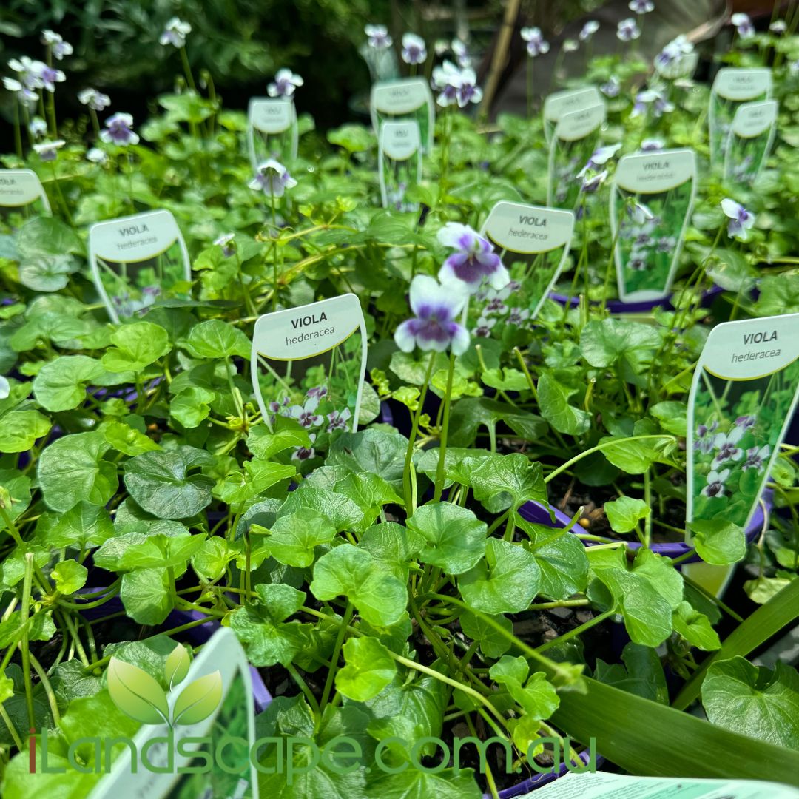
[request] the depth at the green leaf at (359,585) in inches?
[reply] around 18 inches
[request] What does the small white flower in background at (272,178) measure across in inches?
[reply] around 1 inch
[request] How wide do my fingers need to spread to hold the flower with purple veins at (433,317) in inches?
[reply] around 1 inch
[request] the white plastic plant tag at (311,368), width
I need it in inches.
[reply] around 2 inches
